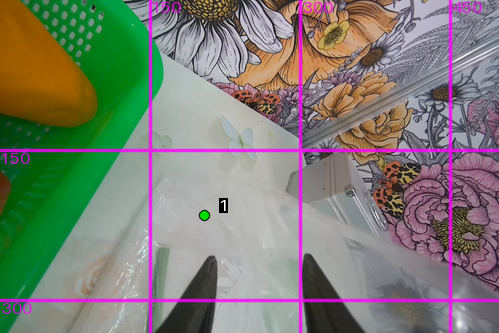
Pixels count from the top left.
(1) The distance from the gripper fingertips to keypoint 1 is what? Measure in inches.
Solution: 8.9 inches.
